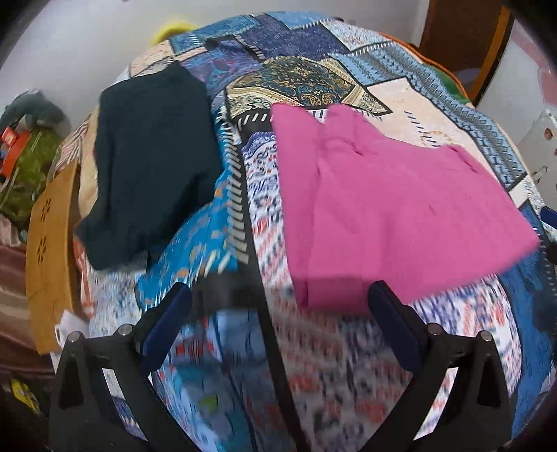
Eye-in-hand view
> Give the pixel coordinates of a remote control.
not found
> From this vantage point, how far off is the spot at pixel (390,195) (cm)? Number only.
13.3
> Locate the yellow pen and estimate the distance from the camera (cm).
not in this picture
